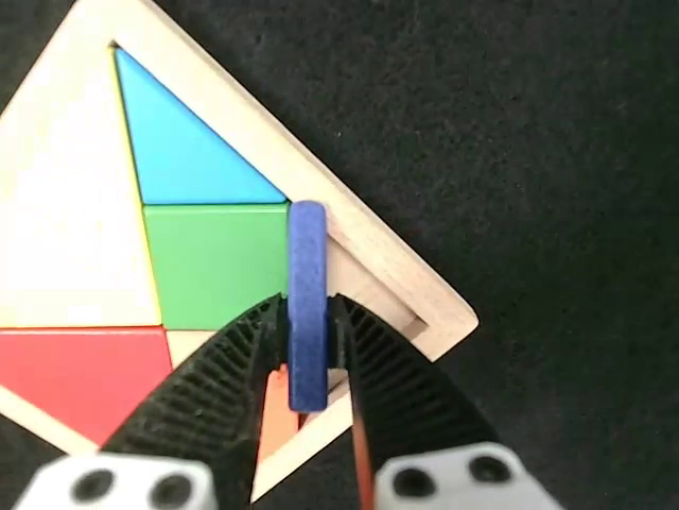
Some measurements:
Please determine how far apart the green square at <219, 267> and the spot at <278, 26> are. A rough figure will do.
roughly 62 mm
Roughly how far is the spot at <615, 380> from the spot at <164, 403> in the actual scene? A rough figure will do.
I'd say 134 mm.
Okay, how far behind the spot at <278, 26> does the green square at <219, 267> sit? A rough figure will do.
I'd say 21 mm.
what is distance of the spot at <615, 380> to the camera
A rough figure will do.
Around 151 mm.
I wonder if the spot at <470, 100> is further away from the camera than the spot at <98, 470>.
Yes.
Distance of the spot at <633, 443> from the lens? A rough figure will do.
Approximately 162 mm.
